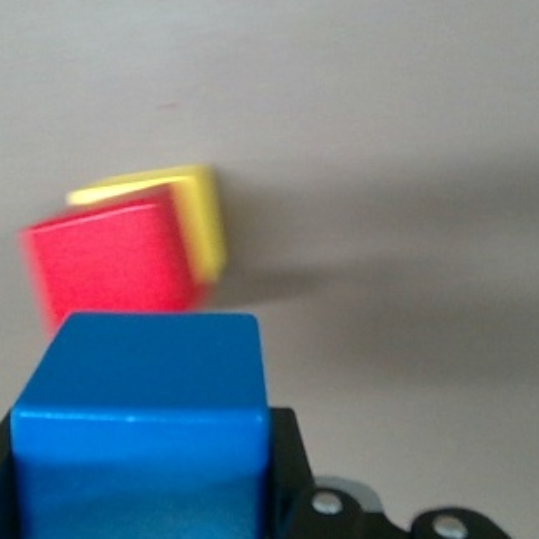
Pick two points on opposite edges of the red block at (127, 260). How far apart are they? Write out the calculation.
Actual span: about 5.5 cm
Edge pixels: (35, 287), (183, 245)
Span in pixels = sqrt((183 - 35)^2 + (287 - 245)^2) = 154 px
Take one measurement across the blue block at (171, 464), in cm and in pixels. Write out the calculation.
Actual span: about 4.8 cm
Edge pixels: (16, 464), (266, 464)
Span in pixels = 266 - 16 = 250 px
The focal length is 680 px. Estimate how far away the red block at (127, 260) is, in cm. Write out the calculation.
Depth = focal length * actual span / span in pixels = 680 * 5.5 / 154 = 24.3 cm
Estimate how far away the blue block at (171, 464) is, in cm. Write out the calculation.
Depth = focal length * actual span / span in pixels = 680 * 4.8 / 250 = 13.1 cm
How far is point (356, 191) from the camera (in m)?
0.313
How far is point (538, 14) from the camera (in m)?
0.288
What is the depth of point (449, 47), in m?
0.296
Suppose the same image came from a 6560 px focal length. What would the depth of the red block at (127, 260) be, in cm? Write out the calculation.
Depth = focal length * actual span / span in pixels = 6560 * 5.5 / 154 = 234.3 cm
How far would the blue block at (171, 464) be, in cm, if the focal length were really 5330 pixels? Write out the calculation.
Depth = focal length * actual span / span in pixels = 5330 * 4.8 / 250 = 102.3 cm
